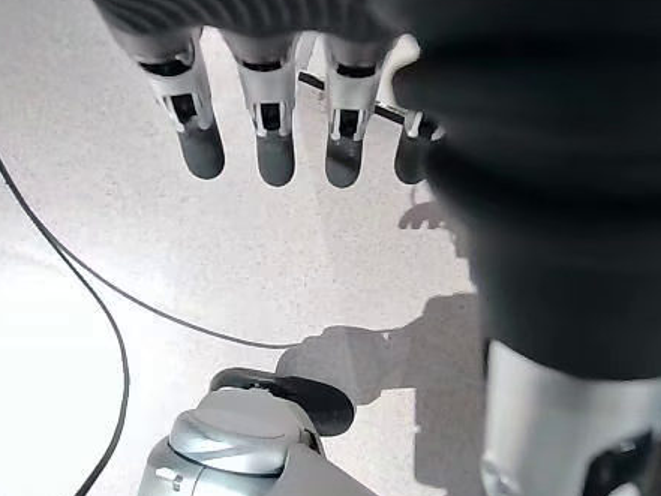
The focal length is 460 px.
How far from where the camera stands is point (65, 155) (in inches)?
23.13

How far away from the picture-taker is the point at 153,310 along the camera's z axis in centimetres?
56.3

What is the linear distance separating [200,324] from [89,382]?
145 millimetres

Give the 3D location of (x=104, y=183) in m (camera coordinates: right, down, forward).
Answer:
(-0.290, -0.081, 0.589)

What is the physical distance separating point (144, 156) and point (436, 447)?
54.4cm

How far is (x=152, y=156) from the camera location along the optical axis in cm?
60.9

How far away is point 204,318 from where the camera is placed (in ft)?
1.887

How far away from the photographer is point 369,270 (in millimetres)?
635

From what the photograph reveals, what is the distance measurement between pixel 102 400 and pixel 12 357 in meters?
0.116

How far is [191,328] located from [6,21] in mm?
463

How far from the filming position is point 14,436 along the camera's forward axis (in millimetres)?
493

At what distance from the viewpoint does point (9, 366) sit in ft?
1.675

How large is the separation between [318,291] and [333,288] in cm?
2.1

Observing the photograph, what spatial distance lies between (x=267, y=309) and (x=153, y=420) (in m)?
0.195

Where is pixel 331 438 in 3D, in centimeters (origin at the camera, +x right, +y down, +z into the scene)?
(0.2, 25.4, 59.0)

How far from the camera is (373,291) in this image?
24.81 inches

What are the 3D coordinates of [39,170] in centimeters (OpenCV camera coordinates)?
(-36.6, -9.6, 57.7)

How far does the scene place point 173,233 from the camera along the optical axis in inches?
23.34
